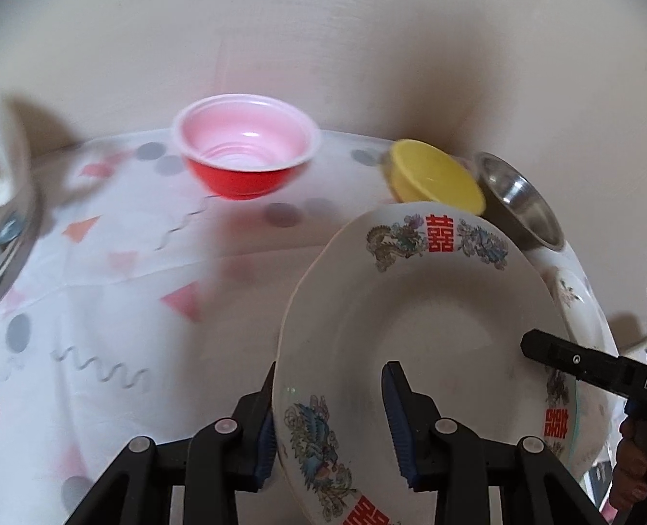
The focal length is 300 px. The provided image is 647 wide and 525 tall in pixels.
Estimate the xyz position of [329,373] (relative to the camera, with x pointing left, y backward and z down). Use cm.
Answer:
(-0.2, -10.3, 4.0)

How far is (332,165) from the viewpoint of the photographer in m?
0.348

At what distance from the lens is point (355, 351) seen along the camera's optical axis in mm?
118

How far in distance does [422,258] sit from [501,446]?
95 mm

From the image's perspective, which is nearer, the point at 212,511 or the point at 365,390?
the point at 212,511

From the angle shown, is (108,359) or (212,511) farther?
(108,359)

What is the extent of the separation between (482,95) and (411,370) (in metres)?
0.479

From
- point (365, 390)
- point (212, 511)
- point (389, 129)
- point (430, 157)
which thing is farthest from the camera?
point (389, 129)

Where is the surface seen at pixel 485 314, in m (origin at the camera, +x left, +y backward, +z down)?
(-0.093, -0.150, 0.028)

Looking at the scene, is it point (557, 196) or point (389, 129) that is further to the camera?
point (557, 196)

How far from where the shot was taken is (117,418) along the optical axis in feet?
0.443

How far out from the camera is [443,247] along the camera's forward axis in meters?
0.141

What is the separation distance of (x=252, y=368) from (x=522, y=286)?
0.591 feet

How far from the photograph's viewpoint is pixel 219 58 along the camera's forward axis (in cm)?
24.6

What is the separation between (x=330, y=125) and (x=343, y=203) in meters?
0.142

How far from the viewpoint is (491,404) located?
13.1cm

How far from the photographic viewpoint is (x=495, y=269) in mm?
147

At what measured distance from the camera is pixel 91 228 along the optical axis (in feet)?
0.665

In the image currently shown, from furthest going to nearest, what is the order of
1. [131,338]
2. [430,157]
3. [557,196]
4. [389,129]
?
[557,196], [389,129], [430,157], [131,338]

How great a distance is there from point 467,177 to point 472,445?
347 millimetres

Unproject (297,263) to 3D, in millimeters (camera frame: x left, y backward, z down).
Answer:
(22, -248, 1)

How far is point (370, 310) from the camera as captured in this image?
0.413ft

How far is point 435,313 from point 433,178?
25.6cm
